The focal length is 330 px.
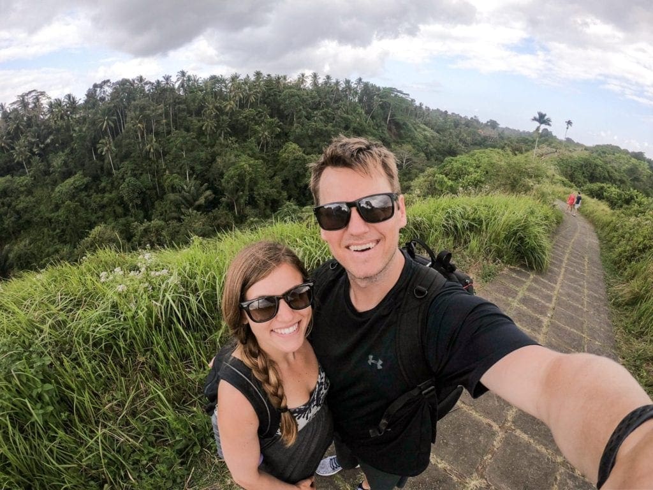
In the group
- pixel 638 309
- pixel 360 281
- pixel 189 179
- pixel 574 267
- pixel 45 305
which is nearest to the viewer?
pixel 360 281

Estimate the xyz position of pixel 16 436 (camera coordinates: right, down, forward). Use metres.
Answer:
(-1.44, 0.89, 1.52)

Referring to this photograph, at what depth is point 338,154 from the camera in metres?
1.22

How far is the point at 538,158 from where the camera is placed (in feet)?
42.1

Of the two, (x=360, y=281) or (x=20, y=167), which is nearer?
(x=360, y=281)

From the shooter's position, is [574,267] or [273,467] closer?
[273,467]

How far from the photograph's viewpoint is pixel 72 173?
3806 centimetres

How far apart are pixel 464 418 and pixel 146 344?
82.5 inches

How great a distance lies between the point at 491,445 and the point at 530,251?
11.2 ft

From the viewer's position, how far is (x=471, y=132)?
3049 inches

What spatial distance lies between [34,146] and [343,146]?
177ft

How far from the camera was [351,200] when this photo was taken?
1.22 m

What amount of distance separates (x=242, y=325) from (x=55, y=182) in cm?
4782

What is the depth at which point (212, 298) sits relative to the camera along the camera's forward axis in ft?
7.88

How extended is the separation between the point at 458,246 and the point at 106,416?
164 inches

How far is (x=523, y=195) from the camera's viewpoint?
26.3ft

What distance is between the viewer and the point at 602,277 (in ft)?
18.8

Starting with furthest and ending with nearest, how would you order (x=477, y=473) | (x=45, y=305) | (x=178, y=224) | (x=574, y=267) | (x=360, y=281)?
1. (x=178, y=224)
2. (x=574, y=267)
3. (x=45, y=305)
4. (x=477, y=473)
5. (x=360, y=281)

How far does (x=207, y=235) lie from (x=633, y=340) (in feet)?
97.9

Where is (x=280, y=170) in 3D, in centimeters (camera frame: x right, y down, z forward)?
(-544, -895, 3894)

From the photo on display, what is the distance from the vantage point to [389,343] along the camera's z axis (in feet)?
3.53

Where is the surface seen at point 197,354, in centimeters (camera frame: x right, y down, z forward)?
(-84, 71, 212)

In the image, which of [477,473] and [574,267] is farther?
[574,267]
